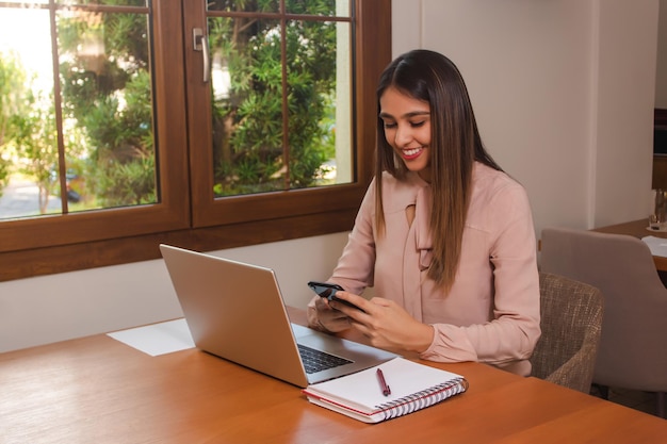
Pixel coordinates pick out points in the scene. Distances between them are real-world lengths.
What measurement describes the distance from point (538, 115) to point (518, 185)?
1.62 m

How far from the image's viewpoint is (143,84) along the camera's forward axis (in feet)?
8.23

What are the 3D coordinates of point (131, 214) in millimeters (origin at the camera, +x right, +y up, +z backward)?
(-581, 21, -2471)

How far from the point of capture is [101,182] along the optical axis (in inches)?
97.4

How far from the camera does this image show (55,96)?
2.35 meters

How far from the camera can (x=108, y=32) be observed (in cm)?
243

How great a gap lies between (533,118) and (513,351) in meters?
1.85

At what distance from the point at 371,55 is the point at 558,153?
3.64ft

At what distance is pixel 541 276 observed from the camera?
2.23 metres

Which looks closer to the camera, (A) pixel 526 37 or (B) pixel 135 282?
(B) pixel 135 282

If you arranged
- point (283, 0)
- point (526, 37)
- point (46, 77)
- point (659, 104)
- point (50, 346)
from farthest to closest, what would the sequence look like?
point (659, 104), point (526, 37), point (283, 0), point (46, 77), point (50, 346)

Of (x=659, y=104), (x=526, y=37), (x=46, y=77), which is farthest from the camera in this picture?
(x=659, y=104)

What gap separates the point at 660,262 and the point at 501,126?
0.87 metres

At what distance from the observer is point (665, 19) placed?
17.5 ft

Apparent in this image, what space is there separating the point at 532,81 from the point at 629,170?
80 centimetres

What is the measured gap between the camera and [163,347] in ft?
6.27

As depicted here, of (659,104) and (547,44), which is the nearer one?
(547,44)

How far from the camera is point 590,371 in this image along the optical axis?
192 cm

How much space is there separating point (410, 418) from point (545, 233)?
61.5 inches

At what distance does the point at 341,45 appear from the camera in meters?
2.94

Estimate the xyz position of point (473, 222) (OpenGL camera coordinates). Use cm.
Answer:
(32, 0, -199)

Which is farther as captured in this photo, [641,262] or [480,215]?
[641,262]

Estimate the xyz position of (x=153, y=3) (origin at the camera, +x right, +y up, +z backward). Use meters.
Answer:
(-0.51, 0.63, -2.46)
